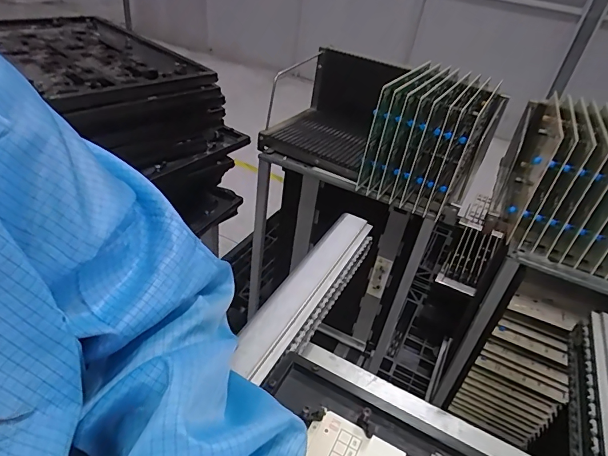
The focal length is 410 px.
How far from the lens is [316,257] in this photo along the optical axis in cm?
50.6

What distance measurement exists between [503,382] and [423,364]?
0.930ft

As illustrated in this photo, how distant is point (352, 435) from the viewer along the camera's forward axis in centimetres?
33.5

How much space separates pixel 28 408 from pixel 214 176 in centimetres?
64.1

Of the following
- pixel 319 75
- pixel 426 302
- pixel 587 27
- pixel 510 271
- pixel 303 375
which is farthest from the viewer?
pixel 587 27

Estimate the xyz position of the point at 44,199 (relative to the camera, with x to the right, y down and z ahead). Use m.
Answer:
(-0.131, -0.014, 0.206)

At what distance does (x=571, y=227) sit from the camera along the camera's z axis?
0.56 metres

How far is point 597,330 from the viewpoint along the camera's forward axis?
453mm

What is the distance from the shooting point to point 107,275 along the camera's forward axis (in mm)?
259

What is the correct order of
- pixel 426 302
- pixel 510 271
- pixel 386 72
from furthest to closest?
pixel 426 302 > pixel 386 72 > pixel 510 271

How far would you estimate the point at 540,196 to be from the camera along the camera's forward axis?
0.56m

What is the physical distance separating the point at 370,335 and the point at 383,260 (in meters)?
0.25

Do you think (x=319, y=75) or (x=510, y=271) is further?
(x=319, y=75)

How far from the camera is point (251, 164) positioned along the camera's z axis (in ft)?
6.11

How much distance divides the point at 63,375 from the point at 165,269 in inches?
3.30

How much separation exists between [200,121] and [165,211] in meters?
0.37

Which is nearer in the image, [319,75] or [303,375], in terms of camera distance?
[303,375]

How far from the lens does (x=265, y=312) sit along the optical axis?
419 mm

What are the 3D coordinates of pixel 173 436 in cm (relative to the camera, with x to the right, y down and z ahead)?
(-6.1, 9.7, 19.0)

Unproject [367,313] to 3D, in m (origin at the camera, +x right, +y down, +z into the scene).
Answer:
(0.158, 0.214, 1.018)

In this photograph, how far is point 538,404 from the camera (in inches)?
32.25

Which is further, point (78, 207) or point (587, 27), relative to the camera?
point (587, 27)

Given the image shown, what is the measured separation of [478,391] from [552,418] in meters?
0.14
